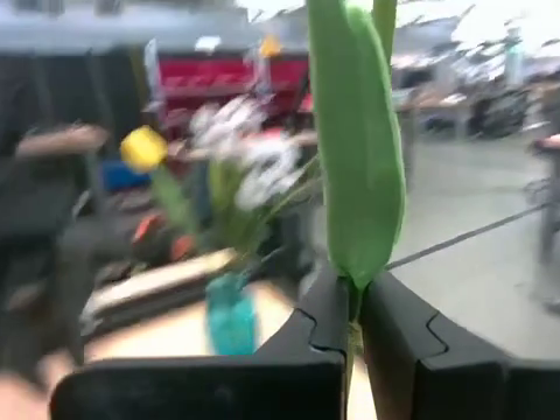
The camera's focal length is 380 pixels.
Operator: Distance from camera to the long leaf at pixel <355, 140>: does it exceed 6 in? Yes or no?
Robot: no
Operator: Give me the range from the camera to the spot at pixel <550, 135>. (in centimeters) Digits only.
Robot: 230
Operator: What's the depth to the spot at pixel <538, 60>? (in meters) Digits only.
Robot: 4.03
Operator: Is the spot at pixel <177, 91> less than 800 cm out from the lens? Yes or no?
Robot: yes
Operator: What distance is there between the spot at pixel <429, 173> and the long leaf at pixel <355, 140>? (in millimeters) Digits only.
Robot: 5060
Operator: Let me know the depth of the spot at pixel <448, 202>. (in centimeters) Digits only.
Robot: 367
